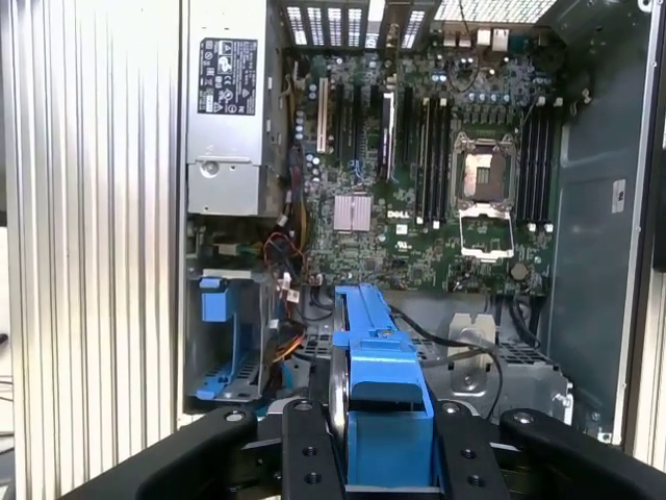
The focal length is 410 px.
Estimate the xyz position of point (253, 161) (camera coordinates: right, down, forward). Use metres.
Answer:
(-0.070, -0.078, 0.352)

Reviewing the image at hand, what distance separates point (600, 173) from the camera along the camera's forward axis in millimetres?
411

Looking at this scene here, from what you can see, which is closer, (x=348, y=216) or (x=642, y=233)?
(x=642, y=233)

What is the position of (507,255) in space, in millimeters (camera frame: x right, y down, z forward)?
(197, 4, 464)

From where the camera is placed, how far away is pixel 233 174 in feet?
1.159

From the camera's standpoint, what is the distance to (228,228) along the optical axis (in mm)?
423

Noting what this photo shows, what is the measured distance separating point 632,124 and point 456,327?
0.808ft

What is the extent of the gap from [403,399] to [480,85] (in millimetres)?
475

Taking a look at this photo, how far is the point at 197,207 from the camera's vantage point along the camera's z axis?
1.167 ft

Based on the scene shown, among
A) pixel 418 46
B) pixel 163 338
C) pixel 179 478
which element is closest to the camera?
pixel 179 478

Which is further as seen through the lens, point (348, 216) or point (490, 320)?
point (348, 216)

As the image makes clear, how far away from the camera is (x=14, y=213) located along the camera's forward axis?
52.9 cm

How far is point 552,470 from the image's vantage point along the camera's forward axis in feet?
0.309

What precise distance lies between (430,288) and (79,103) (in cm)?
50.4

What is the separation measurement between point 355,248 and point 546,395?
0.259 m

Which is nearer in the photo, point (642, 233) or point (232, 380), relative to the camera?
point (642, 233)

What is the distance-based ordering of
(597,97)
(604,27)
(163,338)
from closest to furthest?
(604,27)
(597,97)
(163,338)

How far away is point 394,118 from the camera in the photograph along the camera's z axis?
0.421 m

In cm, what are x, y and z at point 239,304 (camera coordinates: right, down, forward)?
(-9.5, 5.2, 40.9)

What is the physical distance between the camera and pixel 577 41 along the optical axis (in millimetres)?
426

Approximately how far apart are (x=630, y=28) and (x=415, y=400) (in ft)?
1.429

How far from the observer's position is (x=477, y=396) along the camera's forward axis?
42.3 centimetres

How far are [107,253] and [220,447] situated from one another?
1.702ft
